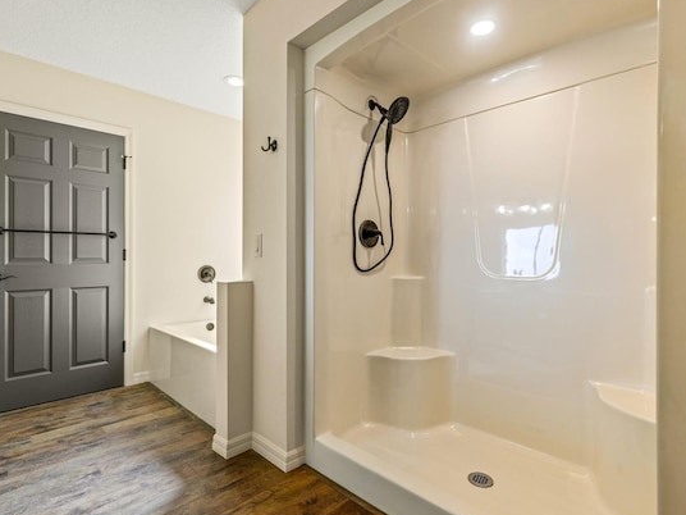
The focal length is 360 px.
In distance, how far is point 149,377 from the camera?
3.03 meters

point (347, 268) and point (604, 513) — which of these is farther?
point (347, 268)

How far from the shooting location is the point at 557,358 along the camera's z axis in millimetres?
1781

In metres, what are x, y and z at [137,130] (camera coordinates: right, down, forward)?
(-1.69, -1.04, 3.03)

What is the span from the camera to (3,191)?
2446 millimetres

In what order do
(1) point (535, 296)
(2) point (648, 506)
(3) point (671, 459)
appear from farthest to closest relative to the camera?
(1) point (535, 296) > (2) point (648, 506) > (3) point (671, 459)

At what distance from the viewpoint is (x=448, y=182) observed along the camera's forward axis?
2.21 meters

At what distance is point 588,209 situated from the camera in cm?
171

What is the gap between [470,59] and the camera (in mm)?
1928

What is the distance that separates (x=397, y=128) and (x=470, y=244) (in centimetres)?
89

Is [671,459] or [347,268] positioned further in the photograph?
[347,268]

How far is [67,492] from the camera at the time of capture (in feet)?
5.27

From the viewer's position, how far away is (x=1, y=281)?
244 cm

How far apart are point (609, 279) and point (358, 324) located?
4.08 feet

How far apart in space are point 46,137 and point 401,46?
2531mm

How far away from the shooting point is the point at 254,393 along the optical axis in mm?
2011

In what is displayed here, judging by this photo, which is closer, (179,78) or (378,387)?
(378,387)

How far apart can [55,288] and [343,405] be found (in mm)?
2261

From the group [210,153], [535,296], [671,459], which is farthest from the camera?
[210,153]

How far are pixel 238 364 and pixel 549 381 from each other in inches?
63.6

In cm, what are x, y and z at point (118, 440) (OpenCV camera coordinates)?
(-128, 104, 207)

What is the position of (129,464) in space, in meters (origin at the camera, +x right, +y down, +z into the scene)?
(-1.08, 1.05, 1.83)

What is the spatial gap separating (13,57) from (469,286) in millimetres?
3364
